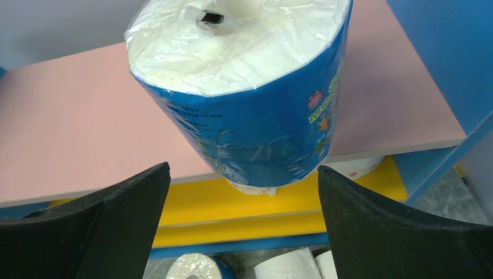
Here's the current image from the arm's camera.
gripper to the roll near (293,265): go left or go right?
right

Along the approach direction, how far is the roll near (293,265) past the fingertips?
25 millimetres

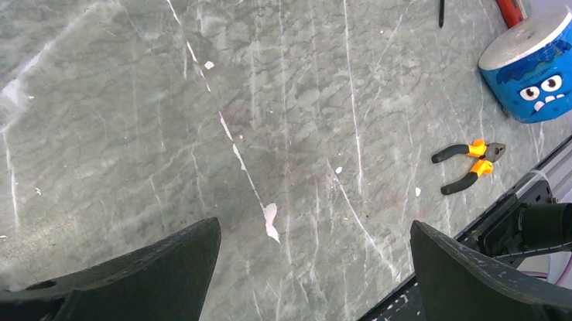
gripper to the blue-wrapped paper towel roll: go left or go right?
right

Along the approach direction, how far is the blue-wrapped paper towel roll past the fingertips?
282 millimetres

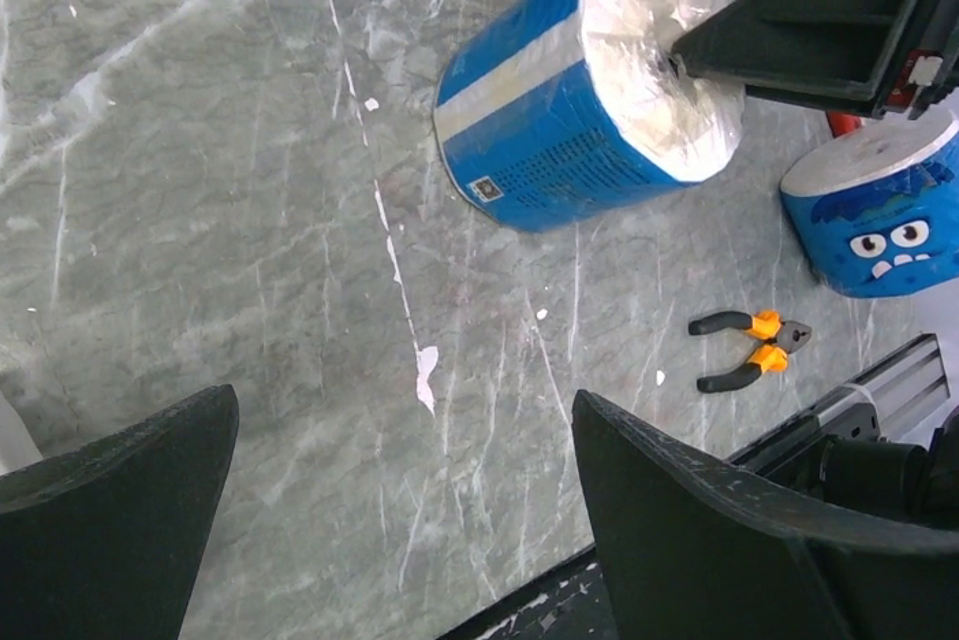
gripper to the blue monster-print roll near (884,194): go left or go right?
right

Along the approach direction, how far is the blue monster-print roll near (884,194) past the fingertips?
253 millimetres

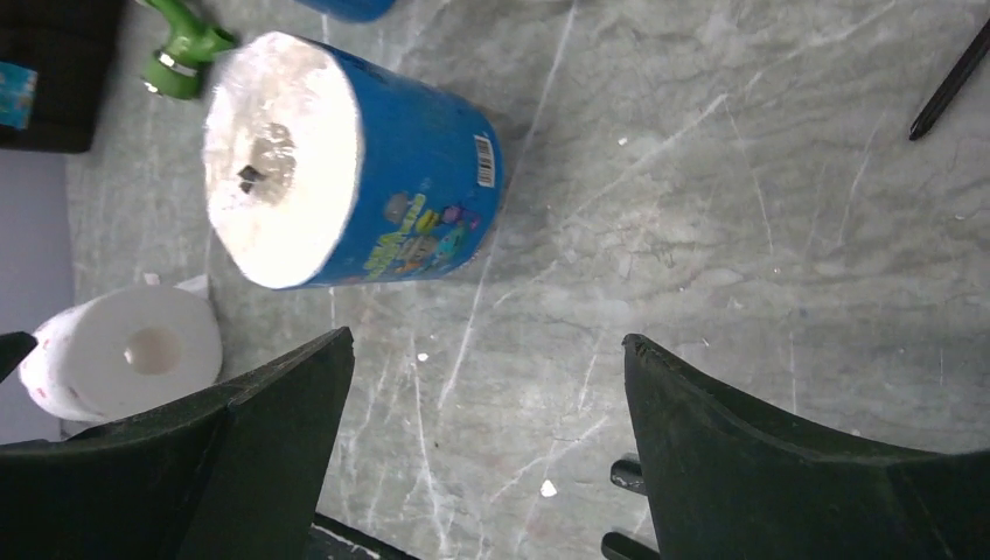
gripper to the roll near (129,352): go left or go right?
left

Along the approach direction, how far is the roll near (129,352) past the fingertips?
122 millimetres

